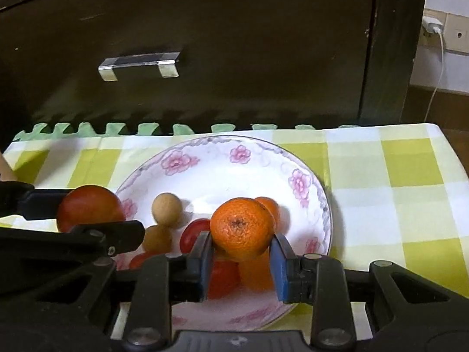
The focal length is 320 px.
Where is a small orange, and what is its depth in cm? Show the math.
Pixel: (241, 225)
Endpoints: (220, 205), (264, 249)
Size in the image = sqrt((264 - 220)^2 + (249 - 205)^2) = 62 px
Actual size ≈ 2.7 cm
Depth = focal length * actual size / size in the image = 320 * 2.7 / 62 = 13.9 cm
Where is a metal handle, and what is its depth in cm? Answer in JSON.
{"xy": [166, 60], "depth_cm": 29.9}
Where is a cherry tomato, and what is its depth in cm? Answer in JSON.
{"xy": [224, 280], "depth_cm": 21.5}
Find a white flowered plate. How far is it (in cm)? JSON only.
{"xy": [210, 170], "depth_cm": 30.2}
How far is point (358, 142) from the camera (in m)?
0.313
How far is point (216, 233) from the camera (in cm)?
13.8
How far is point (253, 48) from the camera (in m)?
0.293
